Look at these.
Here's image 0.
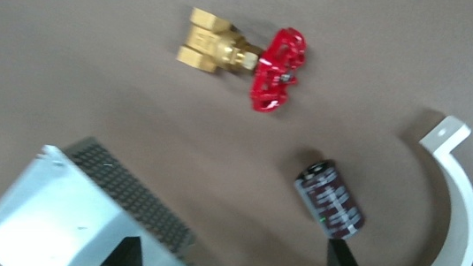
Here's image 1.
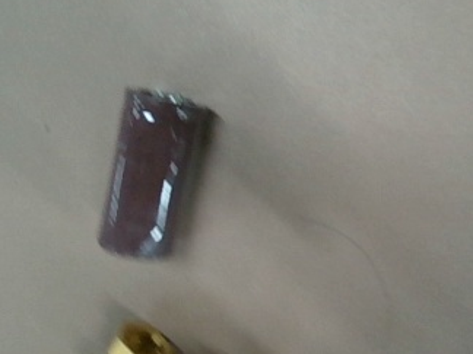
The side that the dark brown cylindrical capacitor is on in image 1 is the left.
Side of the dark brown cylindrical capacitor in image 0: right.
